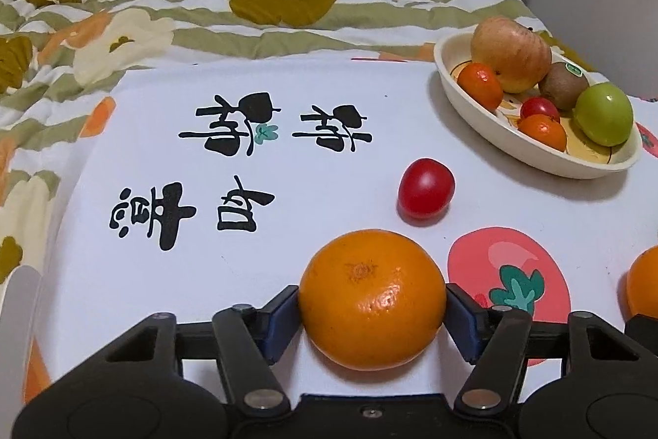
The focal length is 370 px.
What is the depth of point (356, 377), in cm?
14.7
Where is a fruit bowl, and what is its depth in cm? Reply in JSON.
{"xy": [549, 161], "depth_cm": 22.2}
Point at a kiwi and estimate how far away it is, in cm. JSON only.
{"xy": [563, 83], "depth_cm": 28.2}
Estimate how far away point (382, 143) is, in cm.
24.3
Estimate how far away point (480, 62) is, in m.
0.285
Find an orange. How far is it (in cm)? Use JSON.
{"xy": [371, 290], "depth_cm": 12.4}
